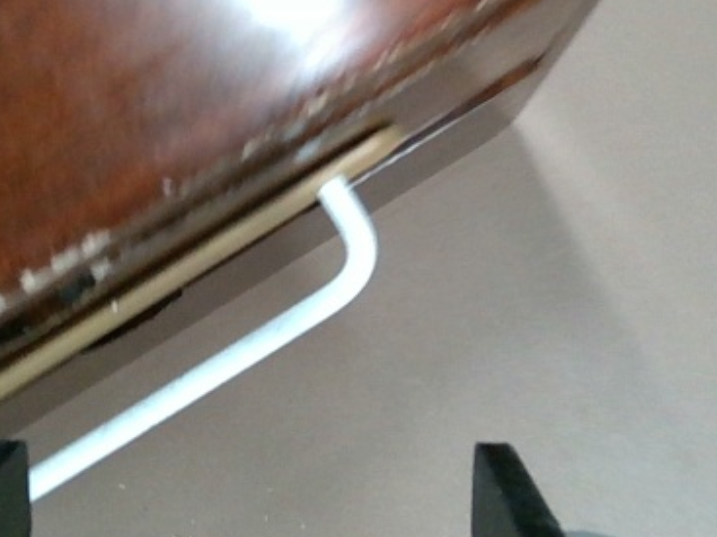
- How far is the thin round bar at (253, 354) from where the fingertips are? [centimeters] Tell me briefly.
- The gap from the gripper tips to the thin round bar at (253, 354) is around 4.1cm.
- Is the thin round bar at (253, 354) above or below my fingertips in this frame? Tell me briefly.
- The thin round bar at (253, 354) appears above the fingertips in the frame.
